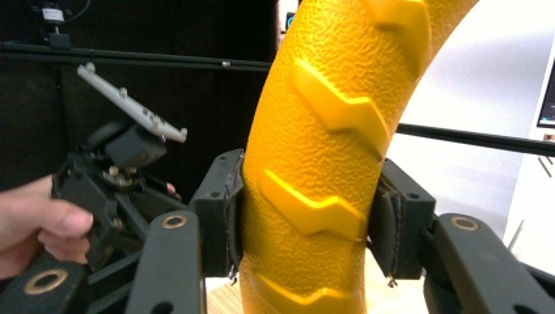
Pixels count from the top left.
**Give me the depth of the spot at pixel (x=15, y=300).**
4.9 centimetres

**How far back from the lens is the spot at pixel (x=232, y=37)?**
116.4 centimetres

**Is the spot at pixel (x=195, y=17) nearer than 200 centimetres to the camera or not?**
Yes

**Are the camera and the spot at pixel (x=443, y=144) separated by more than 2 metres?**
No

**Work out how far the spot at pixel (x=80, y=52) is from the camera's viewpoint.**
78.0 centimetres

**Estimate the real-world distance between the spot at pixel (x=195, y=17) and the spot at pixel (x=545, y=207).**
278.3 centimetres

